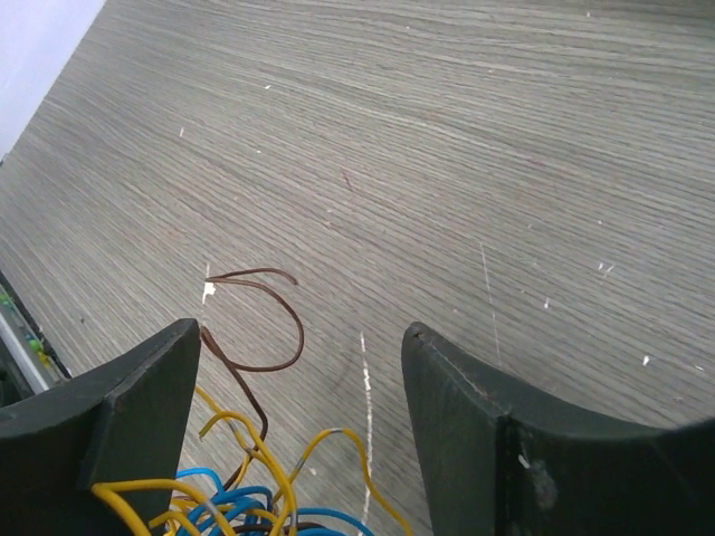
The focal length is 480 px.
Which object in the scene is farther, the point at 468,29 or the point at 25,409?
the point at 468,29

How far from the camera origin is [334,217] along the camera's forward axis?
23.7 centimetres

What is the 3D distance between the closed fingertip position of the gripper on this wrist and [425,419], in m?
0.047

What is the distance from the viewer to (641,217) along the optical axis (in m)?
0.180

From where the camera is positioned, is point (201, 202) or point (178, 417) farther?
point (201, 202)

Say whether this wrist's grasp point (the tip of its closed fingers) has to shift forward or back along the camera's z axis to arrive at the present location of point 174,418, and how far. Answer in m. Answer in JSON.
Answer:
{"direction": "back", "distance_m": 0.030}

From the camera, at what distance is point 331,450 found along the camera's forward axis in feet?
0.651

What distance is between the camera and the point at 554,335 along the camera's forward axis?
0.587 feet

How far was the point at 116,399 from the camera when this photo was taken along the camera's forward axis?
8.2 cm

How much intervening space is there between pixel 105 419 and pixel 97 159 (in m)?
0.333

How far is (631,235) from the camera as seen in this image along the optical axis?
180 millimetres

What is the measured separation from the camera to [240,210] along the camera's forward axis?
267 mm

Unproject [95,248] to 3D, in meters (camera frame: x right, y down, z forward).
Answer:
(-0.180, -0.014, 0.315)

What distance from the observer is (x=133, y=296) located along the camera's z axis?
11.13 inches

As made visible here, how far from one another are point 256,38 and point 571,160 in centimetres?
21.7

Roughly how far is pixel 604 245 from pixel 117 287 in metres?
0.264

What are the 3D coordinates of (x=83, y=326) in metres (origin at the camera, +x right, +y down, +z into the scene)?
(-0.178, 0.038, 0.295)

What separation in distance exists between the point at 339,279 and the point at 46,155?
1.061 ft

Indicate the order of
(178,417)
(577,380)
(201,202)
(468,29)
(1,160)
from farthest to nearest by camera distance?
(1,160) → (201,202) → (468,29) → (577,380) → (178,417)

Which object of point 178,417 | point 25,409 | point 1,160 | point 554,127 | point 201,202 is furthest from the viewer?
point 1,160

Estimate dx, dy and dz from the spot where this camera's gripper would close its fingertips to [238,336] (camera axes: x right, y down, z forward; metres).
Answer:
(-0.041, 0.015, 0.090)

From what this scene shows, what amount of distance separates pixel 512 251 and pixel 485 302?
22mm

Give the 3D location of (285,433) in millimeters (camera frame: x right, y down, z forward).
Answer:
(-32, 73, 210)

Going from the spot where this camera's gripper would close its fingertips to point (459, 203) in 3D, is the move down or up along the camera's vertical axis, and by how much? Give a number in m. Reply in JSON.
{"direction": "up", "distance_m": 0.047}

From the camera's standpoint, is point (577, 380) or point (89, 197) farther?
point (89, 197)

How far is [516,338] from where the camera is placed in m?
0.184
